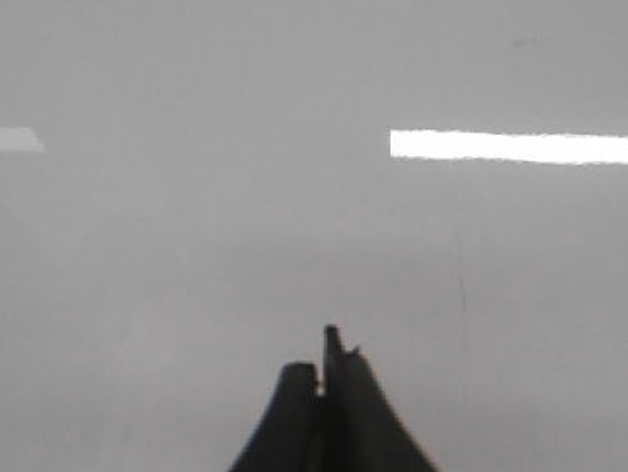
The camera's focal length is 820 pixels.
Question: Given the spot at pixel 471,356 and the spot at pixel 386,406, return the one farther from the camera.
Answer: The spot at pixel 471,356.

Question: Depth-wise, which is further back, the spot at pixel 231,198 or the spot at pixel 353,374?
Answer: The spot at pixel 231,198.

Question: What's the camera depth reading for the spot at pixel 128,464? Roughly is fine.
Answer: 33 centimetres.

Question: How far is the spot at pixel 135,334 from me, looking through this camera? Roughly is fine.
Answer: 32 centimetres.

